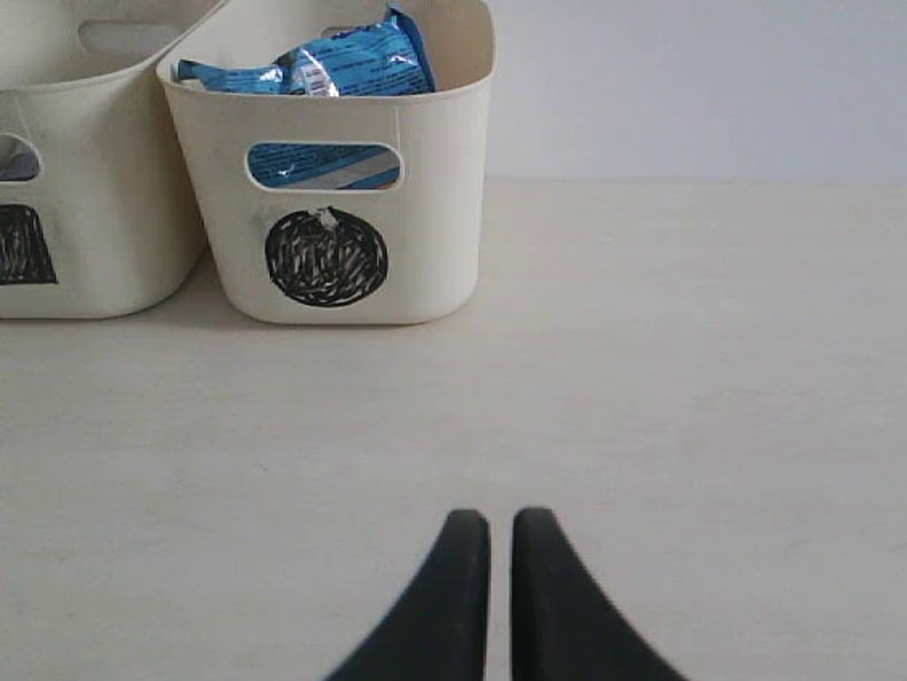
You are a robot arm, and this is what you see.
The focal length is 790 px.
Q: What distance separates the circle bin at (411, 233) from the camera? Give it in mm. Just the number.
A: 436
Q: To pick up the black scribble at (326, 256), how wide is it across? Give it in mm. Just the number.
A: 66
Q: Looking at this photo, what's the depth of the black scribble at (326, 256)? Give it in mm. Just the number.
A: 440
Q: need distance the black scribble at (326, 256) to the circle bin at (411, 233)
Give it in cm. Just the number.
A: 4.9
